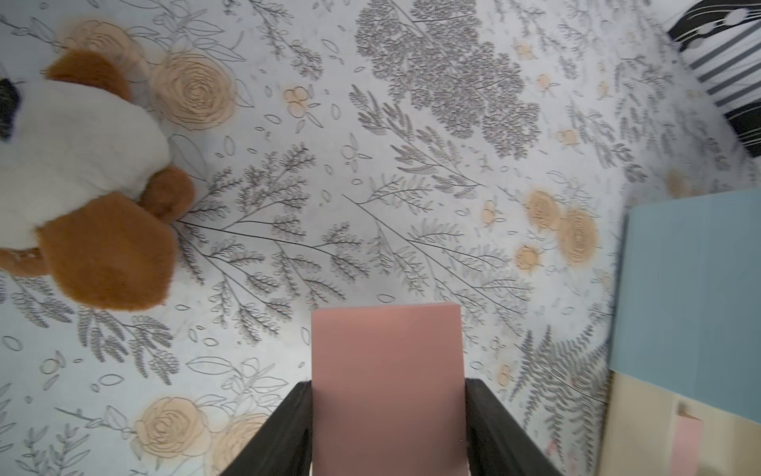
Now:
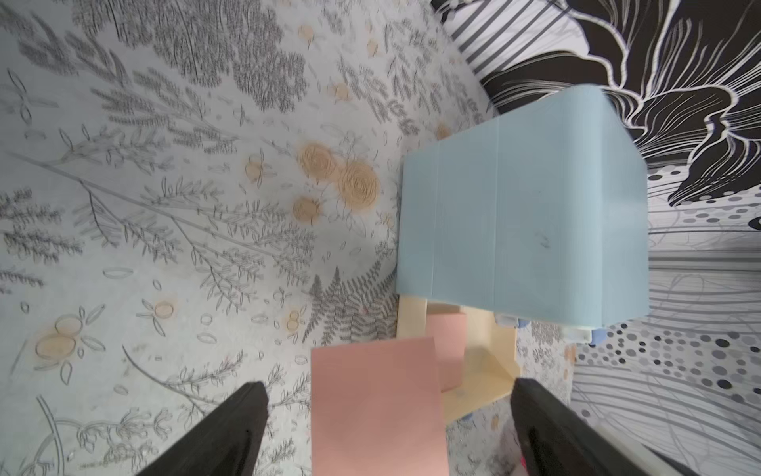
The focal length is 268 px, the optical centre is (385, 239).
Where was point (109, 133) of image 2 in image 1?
[396, 180]
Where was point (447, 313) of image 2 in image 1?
[672, 411]
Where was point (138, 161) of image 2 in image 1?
[410, 203]
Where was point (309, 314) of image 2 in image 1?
[519, 372]
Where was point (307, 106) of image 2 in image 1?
[537, 153]
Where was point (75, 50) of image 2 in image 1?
[387, 116]
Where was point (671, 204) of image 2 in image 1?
out of view
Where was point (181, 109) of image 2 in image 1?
[443, 159]
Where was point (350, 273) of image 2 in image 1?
[560, 334]
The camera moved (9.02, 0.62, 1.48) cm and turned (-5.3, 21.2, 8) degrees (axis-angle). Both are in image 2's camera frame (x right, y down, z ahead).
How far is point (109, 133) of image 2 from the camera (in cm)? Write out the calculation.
Same point in image 1: (396, 180)
Lens distortion: small
Corrected for the turn = (396, 180) rotated by (5.3, -21.2, -8) degrees = (281, 155)
Disparity in x = 281 - 109 = 172 px
Pixels from centre = 281 - 385 = -104 px
Depth = (focal length × move right - pixels from centre × move ahead) / disparity = (268 × 9.02 - (-104) × 1.48) / 172 = (2417.36 - (-153.92)) / 172 = 2571.28 / 172 = 14.9 cm
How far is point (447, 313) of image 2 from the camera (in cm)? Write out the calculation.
Same point in image 1: (672, 411)
Lens distortion: small, but non-square pixels can throw off triangulation
Depth by eye ≈ 29.9 cm
